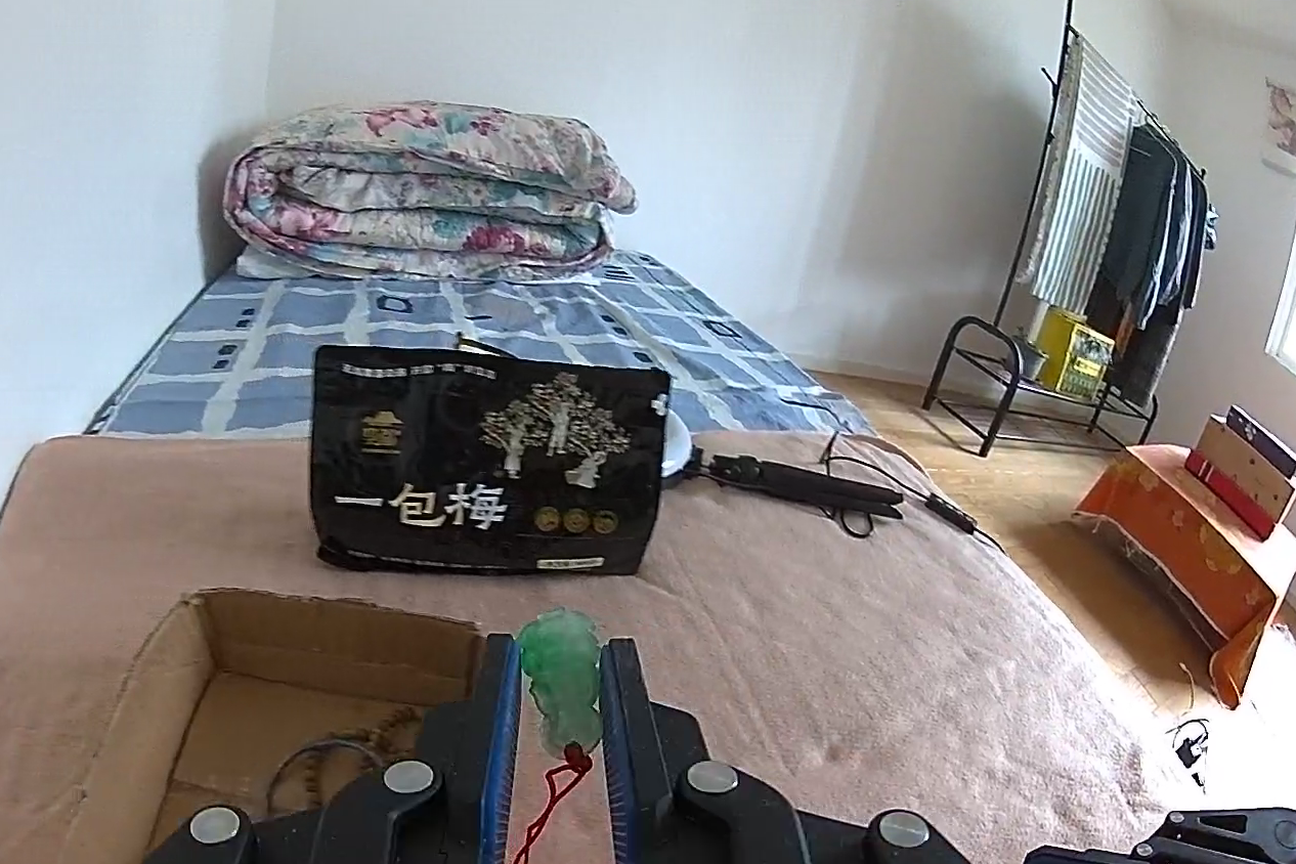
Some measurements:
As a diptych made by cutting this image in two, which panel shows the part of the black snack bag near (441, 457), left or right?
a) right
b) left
b
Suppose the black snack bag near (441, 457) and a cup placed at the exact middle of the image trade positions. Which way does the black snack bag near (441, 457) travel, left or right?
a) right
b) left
a
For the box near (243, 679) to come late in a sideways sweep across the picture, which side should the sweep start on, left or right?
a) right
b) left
a
